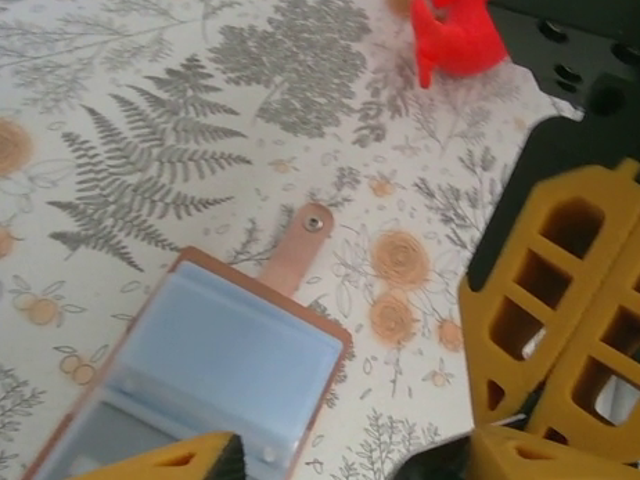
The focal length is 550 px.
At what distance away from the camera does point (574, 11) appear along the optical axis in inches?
4.03

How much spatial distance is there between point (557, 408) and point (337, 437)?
0.19 meters

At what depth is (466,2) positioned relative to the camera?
1.365 feet

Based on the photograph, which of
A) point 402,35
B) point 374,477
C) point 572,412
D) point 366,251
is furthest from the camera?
point 402,35

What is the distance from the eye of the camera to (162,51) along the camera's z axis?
36.0 cm

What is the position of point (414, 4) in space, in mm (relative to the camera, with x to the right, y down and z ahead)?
(69, -170, 394)

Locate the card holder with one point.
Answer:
(204, 364)

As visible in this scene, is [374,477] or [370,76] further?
[370,76]

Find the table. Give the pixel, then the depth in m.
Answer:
(114, 74), 0.341 m

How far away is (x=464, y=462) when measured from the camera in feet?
0.32

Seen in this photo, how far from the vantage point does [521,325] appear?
0.12 m

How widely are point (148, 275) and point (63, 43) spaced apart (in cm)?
16.3

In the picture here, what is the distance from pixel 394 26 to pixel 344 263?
0.22m

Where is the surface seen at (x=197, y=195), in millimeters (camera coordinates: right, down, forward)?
(-70, -25, 318)

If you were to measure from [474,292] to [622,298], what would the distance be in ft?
0.10

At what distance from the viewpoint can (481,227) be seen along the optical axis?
37.1 centimetres

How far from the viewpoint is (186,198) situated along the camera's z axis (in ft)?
1.04

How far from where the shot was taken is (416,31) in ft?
1.29
